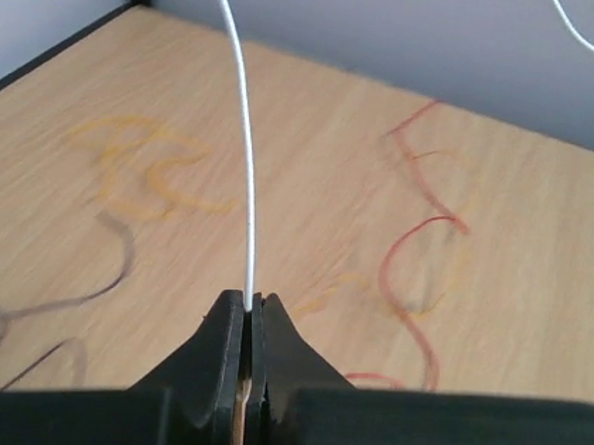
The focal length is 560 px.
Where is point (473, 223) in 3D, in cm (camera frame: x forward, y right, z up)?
(49.2, 15.0, -0.2)

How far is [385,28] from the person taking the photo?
0.68 metres

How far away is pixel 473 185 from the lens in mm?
532

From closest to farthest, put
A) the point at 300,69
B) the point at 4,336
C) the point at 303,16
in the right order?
the point at 4,336, the point at 300,69, the point at 303,16

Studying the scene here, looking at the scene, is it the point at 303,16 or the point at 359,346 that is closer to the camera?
the point at 359,346

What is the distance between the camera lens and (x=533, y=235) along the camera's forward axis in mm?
494

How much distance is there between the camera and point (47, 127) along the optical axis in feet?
1.62

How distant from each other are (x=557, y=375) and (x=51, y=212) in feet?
1.28

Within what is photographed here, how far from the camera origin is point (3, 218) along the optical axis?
40.9 centimetres

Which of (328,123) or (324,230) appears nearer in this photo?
(324,230)

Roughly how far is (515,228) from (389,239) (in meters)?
0.12

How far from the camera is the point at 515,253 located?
0.47 meters

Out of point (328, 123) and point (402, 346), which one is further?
point (328, 123)

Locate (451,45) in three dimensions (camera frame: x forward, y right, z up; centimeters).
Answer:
(66.8, 17.8, 20.5)

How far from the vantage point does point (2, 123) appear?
0.49 meters

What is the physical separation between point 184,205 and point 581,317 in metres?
0.32

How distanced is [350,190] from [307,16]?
30.9 cm

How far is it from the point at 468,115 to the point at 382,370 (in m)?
0.36

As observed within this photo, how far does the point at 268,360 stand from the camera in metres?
0.09

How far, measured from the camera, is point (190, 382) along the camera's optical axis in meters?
0.08

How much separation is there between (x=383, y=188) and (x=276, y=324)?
0.41 meters

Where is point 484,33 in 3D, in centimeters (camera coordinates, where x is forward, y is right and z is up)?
(64.8, 20.9, 21.2)

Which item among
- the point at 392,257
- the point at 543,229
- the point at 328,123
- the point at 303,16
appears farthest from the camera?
the point at 303,16
